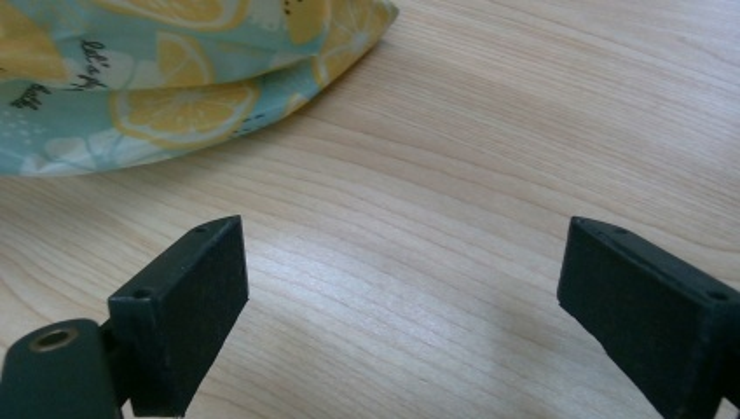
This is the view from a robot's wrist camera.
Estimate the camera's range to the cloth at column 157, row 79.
Roughly 119mm
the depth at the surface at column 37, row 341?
Roughly 57mm
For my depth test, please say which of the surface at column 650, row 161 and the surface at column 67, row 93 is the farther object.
The surface at column 650, row 161
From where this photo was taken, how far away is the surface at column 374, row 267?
Roughly 128mm
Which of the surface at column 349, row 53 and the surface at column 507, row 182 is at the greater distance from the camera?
The surface at column 349, row 53
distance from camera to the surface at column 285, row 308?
Roughly 124mm
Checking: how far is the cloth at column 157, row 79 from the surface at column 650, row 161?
Roughly 173mm
